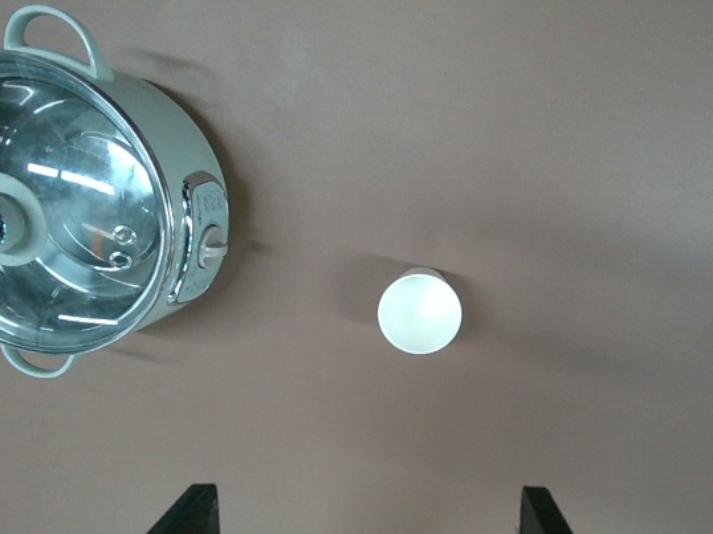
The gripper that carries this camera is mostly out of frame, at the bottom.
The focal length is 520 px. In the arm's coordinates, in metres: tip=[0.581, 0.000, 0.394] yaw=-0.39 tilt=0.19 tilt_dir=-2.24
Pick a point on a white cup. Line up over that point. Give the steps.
White cup: at (419, 313)
Going straight down, the gripper lands at: (408, 293)
Offset right in the image: about 0.010 m
Offset up in the image: about -0.019 m
Image right, in the arm's axes = (cos(yaw), sin(yaw)) = (cos(-0.39), sin(-0.39)) = (0.925, -0.380)
Image up, in the arm's axes = (-sin(yaw), cos(yaw)) = (0.380, 0.925)
Move = offset right * image right + offset up * image up = 0.010 * (0.925, -0.380) + (-0.019) * (0.380, 0.925) = (0.002, -0.021) m
Target = tip + move = (0.581, 0.000) + (0.002, -0.021) = (0.583, -0.021) m
Distance to move = sqrt(0.002^2 + (-0.021)^2) = 0.021 m
Lined up already (within 0.02 m)? 0.021 >= 0.02, so no
